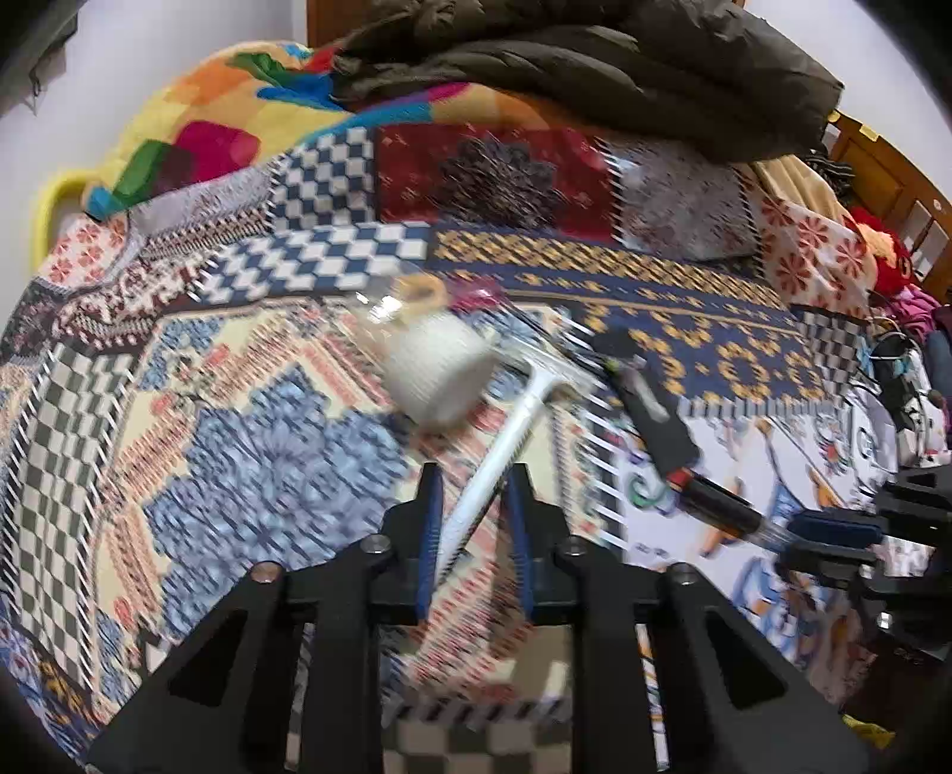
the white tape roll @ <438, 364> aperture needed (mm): 37
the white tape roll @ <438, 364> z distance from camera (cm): 11
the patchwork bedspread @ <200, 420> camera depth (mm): 128
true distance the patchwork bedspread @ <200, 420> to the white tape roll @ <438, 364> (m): 0.12
